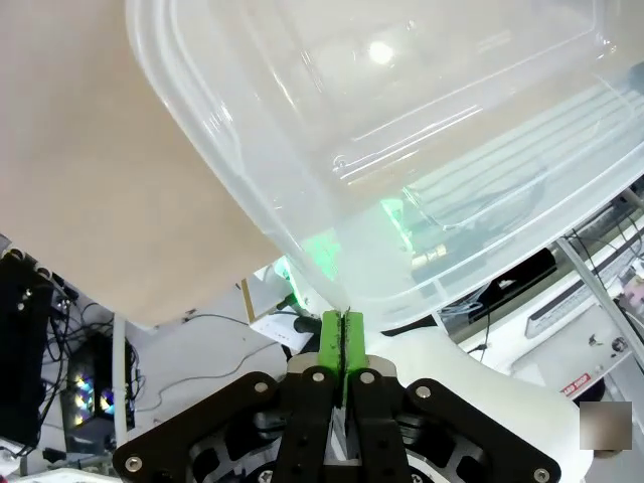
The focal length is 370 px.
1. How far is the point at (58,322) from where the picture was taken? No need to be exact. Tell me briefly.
Around 1.3 m.
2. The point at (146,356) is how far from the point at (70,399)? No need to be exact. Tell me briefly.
Estimated: 0.5 m.
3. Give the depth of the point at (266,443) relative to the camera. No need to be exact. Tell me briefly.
About 0.1 m from the camera.
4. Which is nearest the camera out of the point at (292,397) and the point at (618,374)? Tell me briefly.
Looks like the point at (292,397).
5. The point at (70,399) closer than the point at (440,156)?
No
